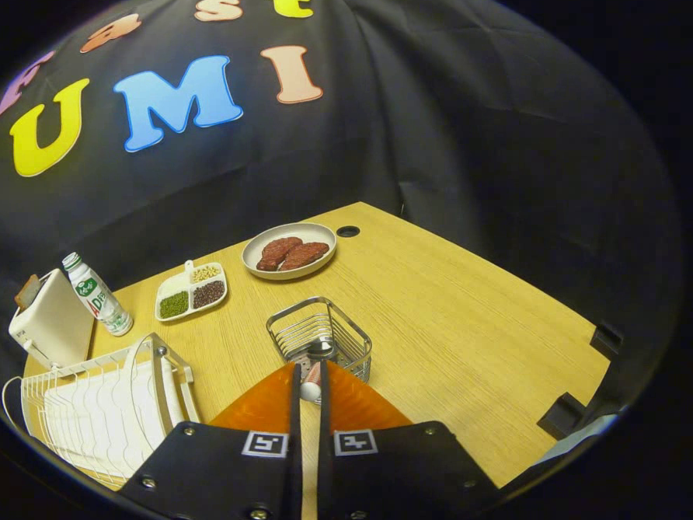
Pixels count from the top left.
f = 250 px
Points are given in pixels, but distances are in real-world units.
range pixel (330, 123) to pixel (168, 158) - 54.5 centimeters
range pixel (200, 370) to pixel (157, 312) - 17.9 centimeters
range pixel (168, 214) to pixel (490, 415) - 81.5 centimeters
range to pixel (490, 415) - 17.3 centimeters
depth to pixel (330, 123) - 76.6 centimeters
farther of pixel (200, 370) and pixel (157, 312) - pixel (157, 312)
